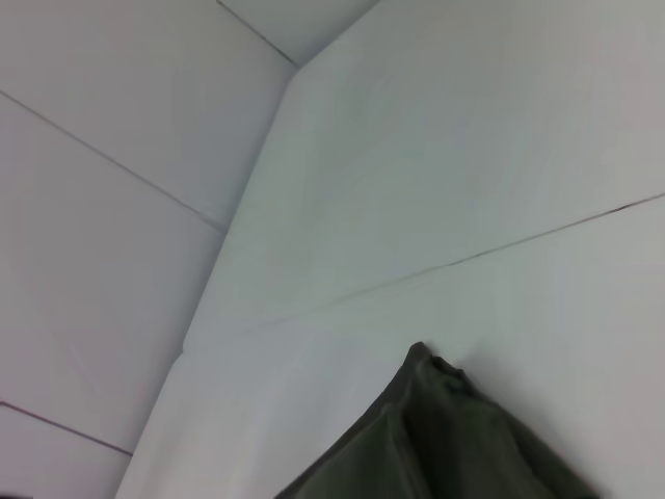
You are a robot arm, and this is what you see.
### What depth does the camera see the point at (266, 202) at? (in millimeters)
971 mm.

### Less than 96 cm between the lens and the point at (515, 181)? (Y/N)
Y.

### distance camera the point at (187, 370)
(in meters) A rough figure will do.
0.88 m.

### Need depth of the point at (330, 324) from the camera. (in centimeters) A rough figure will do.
63 cm.

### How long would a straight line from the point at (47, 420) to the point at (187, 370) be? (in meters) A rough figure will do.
0.19 m.

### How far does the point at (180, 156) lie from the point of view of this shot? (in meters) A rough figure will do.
1.04 m.

